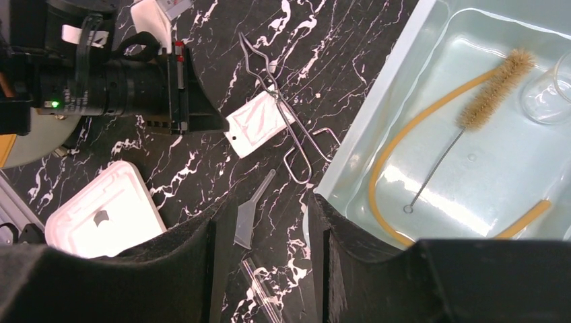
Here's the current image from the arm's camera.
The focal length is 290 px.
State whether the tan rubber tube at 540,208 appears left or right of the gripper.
right

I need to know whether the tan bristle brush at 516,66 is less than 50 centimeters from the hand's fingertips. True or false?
true

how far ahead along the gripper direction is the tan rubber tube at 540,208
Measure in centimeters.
~6.7 centimeters

